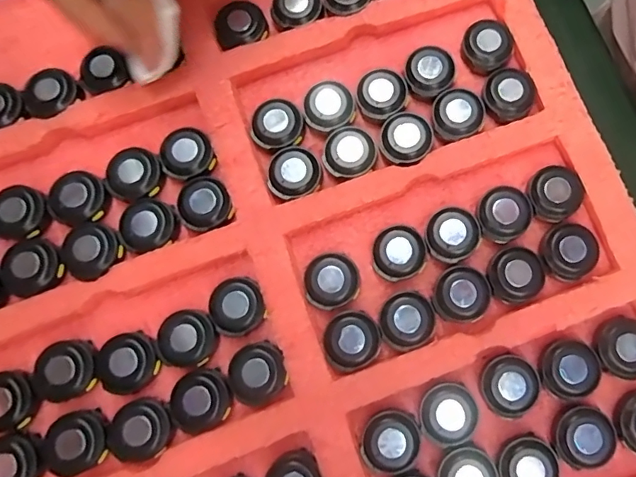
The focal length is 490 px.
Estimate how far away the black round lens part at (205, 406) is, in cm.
24.7
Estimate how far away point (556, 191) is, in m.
0.263
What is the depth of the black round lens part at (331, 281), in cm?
26.2
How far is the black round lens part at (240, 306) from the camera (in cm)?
25.8
